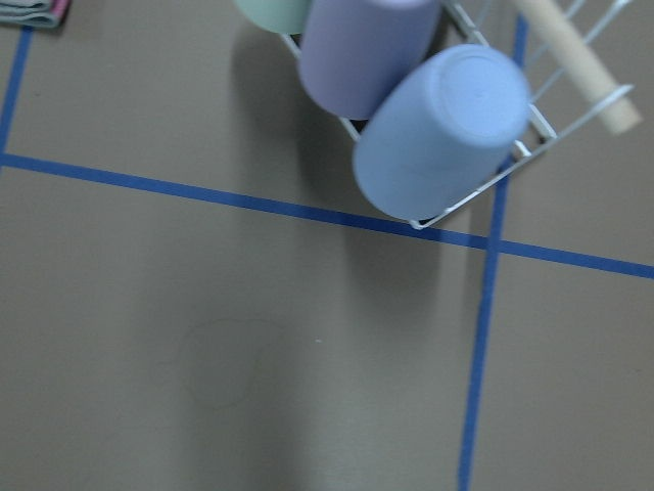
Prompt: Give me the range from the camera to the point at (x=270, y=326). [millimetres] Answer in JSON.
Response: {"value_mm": 364}

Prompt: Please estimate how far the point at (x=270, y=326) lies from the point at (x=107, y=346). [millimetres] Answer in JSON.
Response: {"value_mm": 125}

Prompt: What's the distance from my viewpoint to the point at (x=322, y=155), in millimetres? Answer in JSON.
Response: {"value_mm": 374}

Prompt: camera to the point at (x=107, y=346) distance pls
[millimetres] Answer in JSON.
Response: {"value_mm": 361}

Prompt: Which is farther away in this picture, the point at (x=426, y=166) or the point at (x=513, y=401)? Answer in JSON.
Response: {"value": "point at (x=513, y=401)"}

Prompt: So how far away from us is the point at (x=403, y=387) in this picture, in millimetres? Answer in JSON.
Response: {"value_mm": 362}

